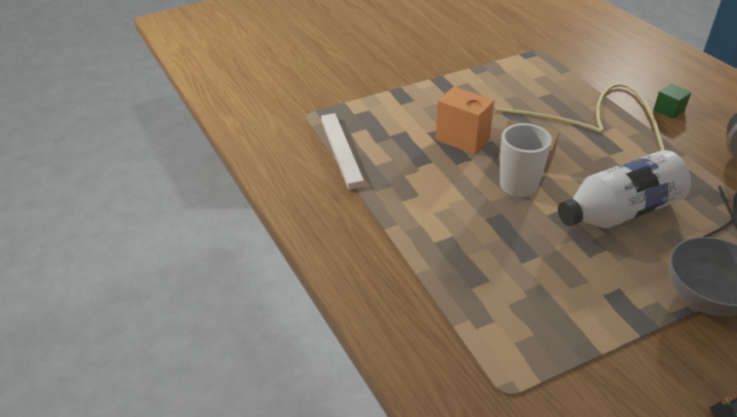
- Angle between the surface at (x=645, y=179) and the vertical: 62°
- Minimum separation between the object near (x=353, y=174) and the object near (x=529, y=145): 17.7 cm
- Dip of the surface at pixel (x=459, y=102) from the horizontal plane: 1°
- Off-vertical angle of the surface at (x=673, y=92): 89°
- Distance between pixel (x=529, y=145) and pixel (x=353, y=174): 23.1 cm
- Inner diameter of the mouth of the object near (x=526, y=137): 5.3 cm
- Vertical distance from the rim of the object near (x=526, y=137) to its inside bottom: 7.5 cm
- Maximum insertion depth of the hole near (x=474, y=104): 0.3 cm
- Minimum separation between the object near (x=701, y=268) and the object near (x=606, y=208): 6.8 cm
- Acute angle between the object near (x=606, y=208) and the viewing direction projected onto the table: 66°
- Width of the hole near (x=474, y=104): 2.2 cm
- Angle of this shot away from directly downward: 48°
